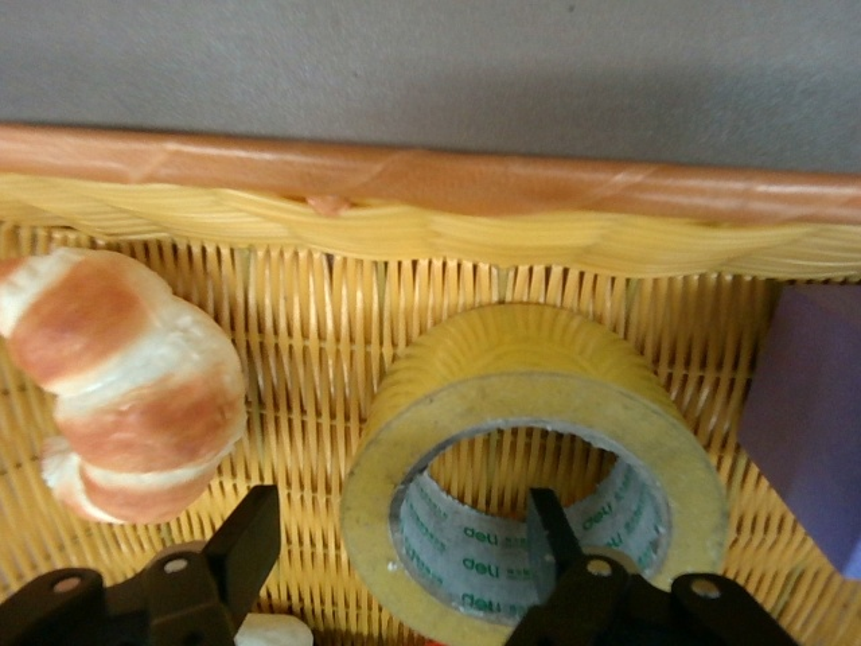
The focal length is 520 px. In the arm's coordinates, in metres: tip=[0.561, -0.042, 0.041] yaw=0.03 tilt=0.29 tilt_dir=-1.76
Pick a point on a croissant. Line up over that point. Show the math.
Croissant: at (141, 370)
Where the gripper would land: (402, 525)
Offset right in the picture ~ -0.071 m
Offset up in the picture ~ 0.054 m
Picture right, in the arm's axes = (cos(yaw), sin(yaw)) = (cos(0.03), sin(0.03)) = (1.000, 0.030)
Picture up, in the arm's axes = (-sin(yaw), cos(yaw)) = (-0.030, 1.000)
Move = offset right * picture right + offset up * picture up = -0.071 * (1.000, 0.030) + 0.054 * (-0.030, 1.000) = (-0.073, 0.052) m
New position = tip + move = (0.561, -0.042) + (-0.073, 0.052) = (0.488, 0.010) m
Length of the move = sqrt((-0.073)**2 + 0.052**2) = 0.090 m
Lined up to begin with (within 0.02 m)? 0.090 >= 0.02, so no
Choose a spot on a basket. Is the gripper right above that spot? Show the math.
Basket: at (324, 255)
Where the gripper would land: (402, 525)
Offset right in the picture ~ -0.028 m
Offset up in the picture ~ 0.077 m
Picture right, in the arm's axes = (cos(yaw), sin(yaw)) = (cos(0.03), sin(0.03)) = (1.000, 0.030)
Picture up, in the arm's axes = (-sin(yaw), cos(yaw)) = (-0.030, 1.000)
Move = offset right * picture right + offset up * picture up = -0.028 * (1.000, 0.030) + 0.077 * (-0.030, 1.000) = (-0.030, 0.076) m
New position = tip + move = (0.561, -0.042) + (-0.030, 0.076) = (0.531, 0.034) m
Length of the move = sqrt((-0.030)**2 + 0.076**2) = 0.082 m
Lined up (within 0.02 m)? 0.082 >= 0.02, so no
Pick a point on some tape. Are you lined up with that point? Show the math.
Tape: at (444, 564)
Where the gripper would land: (402, 525)
Offset right in the picture ~ 0.012 m
Offset up in the picture ~ -0.025 m
Picture right, in the arm's axes = (cos(yaw), sin(yaw)) = (cos(0.03), sin(0.03)) = (1.000, 0.030)
Picture up, in the arm's axes = (-sin(yaw), cos(yaw)) = (-0.030, 1.000)
Move = offset right * picture right + offset up * picture up = 0.012 * (1.000, 0.030) + (-0.025) * (-0.030, 1.000) = (0.013, -0.025) m
New position = tip + move = (0.561, -0.042) + (0.013, -0.025) = (0.574, -0.067) m
Length of the move = sqrt(0.013**2 + (-0.025)**2) = 0.028 m
Lined up (within 0.02 m)? 0.028 >= 0.02, so no
